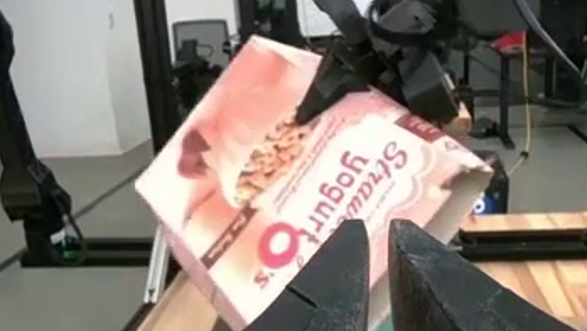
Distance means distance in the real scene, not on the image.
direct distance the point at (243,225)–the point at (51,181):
0.58m
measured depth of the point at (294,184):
0.45m
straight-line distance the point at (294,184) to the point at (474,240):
0.51m
